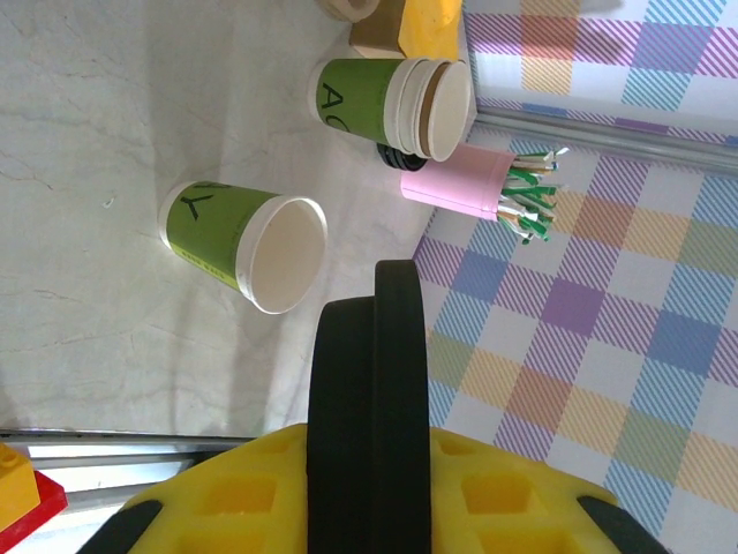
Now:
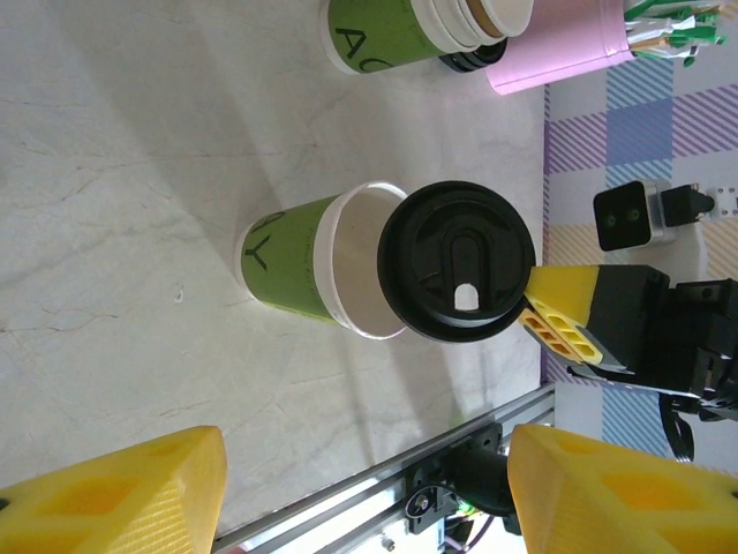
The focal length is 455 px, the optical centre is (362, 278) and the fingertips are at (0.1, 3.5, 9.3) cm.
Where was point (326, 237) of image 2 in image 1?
[263, 217]
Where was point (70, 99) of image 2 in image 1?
[118, 10]
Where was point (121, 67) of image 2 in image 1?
[167, 12]
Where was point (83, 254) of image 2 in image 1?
[57, 125]
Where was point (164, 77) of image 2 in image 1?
[191, 39]
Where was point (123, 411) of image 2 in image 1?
[7, 269]
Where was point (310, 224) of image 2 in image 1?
[253, 203]
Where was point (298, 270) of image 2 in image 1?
[226, 231]
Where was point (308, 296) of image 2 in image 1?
[225, 253]
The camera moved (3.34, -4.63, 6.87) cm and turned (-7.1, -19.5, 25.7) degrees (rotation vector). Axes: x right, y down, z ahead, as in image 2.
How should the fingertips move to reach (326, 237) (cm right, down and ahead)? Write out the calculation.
Match in image 1: (263, 217)
Lens distortion: small
Without the rotation = (263, 217) rotated by (7.1, 19.5, -25.7) degrees = (385, 177)
Shift in y = 177 - 237 = -60 px
Pixels from centre = 177 - 278 = -101 px
Depth = (focal length * move down - pixels from centre * move ahead) / shift = (455 * (-4.63) - (-101) * 6.87) / (-60) = (-2106.65 - (-693.87)) / (-60) = -1412.78 / (-60) = 23.5 cm
Right of the camera = (x - centre x) * depth / focal length = (326 - 362) * 23.5 / 455 = -1.9 cm
Down from the camera = (y - centre y) * depth / focal length = (237 - 278) * 23.5 / 455 = -2.1 cm
From the fingertips = (right, down, depth) - fingertips = (-1.9, -2.1, 23.5) - (0.1, 3.5, 9.3) = (-2.0, -5.6, 14.2) cm
Between the fingers? no
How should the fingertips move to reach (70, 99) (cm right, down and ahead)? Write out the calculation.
Match in image 1: (118, 10)
Lens distortion: small
Without the rotation = (118, 10) rotated by (7.1, 19.5, -25.7) degrees = (188, 70)
Shift in x = 188 - 70 = 118 px
Pixels from centre = 188 - 362 = -174 px
Depth = (focal length * move right - pixels from centre * move ahead) / shift = (455 * 3.34 - (-174) * 6.87) / 118 = (1519.7 - (-1195.38)) / 118 = 2715.08 / 118 = 23.0 cm
Right of the camera: about -14.9 cm
Down from the camera: about -9.2 cm
From the fingertips = (right, down, depth) - fingertips = (-14.9, -9.2, 23.0) - (0.1, 3.5, 9.3) = (-15.0, -12.7, 13.7) cm
Between the fingers? no
